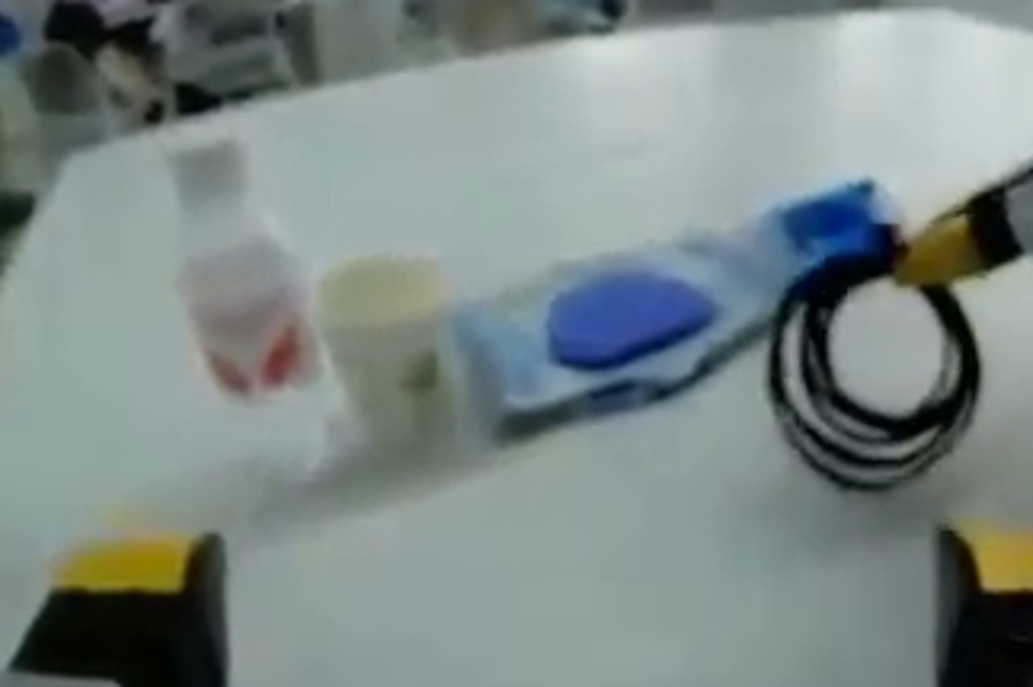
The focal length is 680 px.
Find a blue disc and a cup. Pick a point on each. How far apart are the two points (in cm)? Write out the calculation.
Blue disc: pixel (612, 321), depth ≈ 41.3 cm
Cup: pixel (385, 305), depth ≈ 31.8 cm
Gap in the image plane ≈ 11.5 cm
Depth gap = 41.3 - 31.8 = 9.5 cm
Straight-line distance = √(gap in the image plane² + depth gap²) = √(11.5² + 9.5²) = 14.9 cm
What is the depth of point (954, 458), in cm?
30.5
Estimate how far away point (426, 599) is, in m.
0.256
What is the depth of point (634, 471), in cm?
32.0
